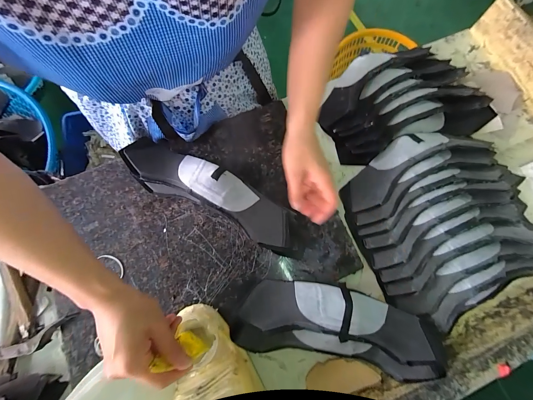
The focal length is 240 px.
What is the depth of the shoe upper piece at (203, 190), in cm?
42.0
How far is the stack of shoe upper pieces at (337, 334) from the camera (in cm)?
37.6
